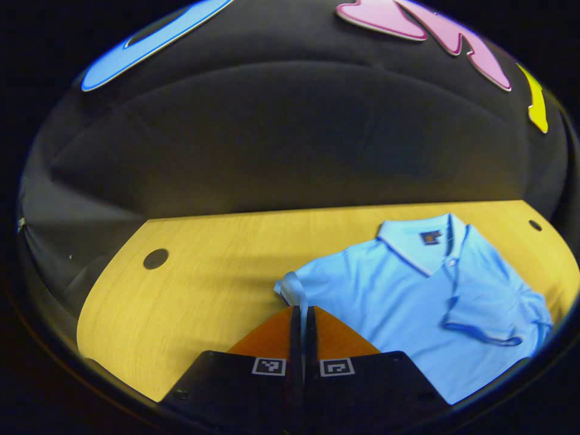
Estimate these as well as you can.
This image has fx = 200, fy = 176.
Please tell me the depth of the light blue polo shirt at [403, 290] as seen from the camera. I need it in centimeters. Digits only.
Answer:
17.4
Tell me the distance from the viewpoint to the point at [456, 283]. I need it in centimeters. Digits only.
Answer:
15.7
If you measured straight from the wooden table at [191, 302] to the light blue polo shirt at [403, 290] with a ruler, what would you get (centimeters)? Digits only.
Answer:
24.0
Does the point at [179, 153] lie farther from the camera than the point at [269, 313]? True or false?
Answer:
True
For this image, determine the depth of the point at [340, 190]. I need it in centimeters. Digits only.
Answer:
29.3
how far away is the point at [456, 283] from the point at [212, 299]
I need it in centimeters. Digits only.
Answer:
28.8
